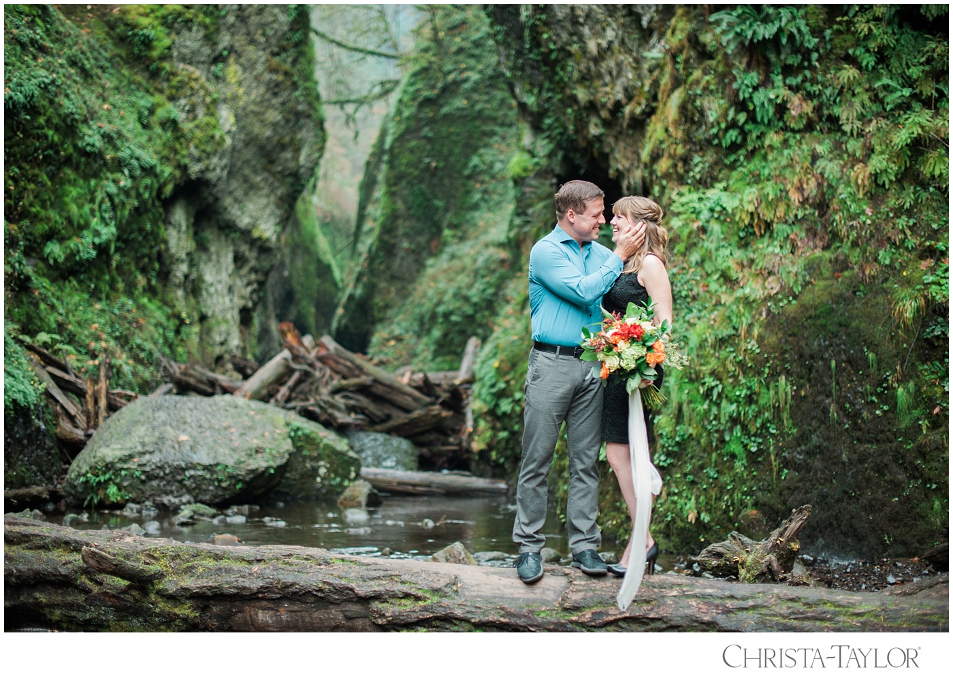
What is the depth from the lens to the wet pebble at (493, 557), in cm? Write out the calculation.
Edges: (473, 558), (509, 554)
Real size across the view ≈ 35.2 cm
Size in pixels = √((509 - 473)² + (558 - 554)²) = 36 px
Focal length ≈ 710 px
Distance from the camera = focal length × real size / size in pixels = 710 × 35.2 / 36 = 694.2 cm
